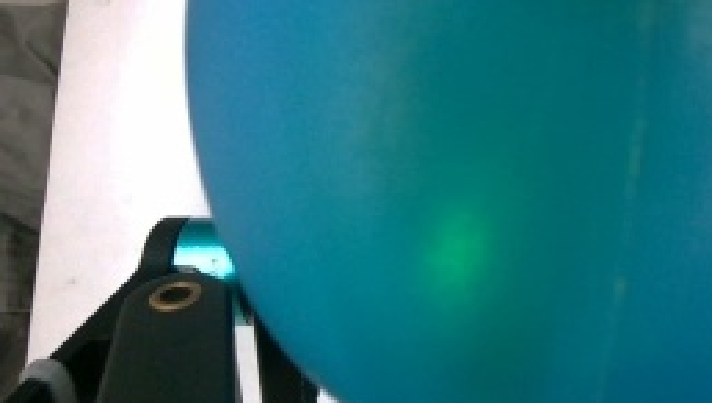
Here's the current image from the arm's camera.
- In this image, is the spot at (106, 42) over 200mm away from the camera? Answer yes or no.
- Yes
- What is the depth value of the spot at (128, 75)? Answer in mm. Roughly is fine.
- Roughly 313mm
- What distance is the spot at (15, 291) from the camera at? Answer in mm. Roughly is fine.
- Roughly 351mm
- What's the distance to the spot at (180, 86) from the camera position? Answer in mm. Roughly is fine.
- Roughly 306mm
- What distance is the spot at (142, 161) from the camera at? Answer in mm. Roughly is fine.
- Roughly 294mm
